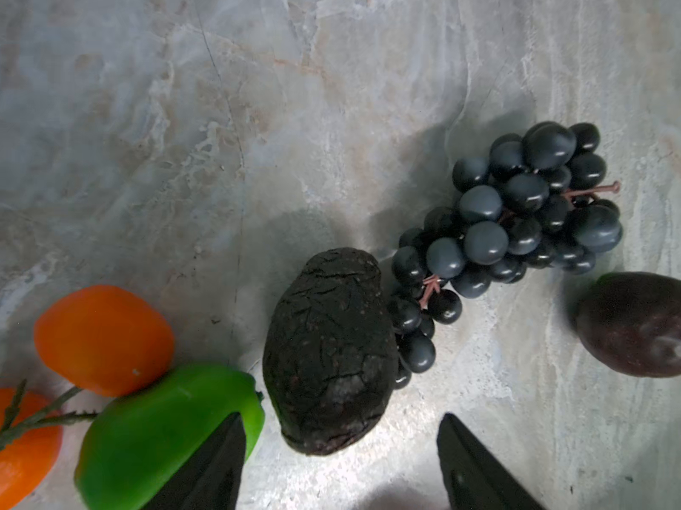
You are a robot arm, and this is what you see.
What distance is the spot at pixel (441, 371) from the camera at? Reply in plain English.
7 inches from the camera.
Tell me the distance from the camera to the spot at pixel (649, 92). Reply in plain English.
Looks like 9 inches.
For this image, determine the depth of the spot at pixel (43, 57). Reply in plain English.
It's about 5 inches away.
Is the spot at pixel (353, 185) more remote from the camera than the spot at pixel (671, 491)?
No.
What's the range from the camera to the spot at pixel (444, 375)? Reply in plain English.
I'd say 7 inches.
Estimate how far from the lens the spot at pixel (445, 468) is. Reply in plain English.
It's roughly 3 inches from the lens.
Quick check: how far is the spot at pixel (353, 185) from the spot at pixel (649, 92)? Reply in plain English.
The distance is about 10 inches.
How distant is the spot at pixel (43, 57) from the spot at pixel (445, 468)? Reply in plain English.
Looks like 9 inches.
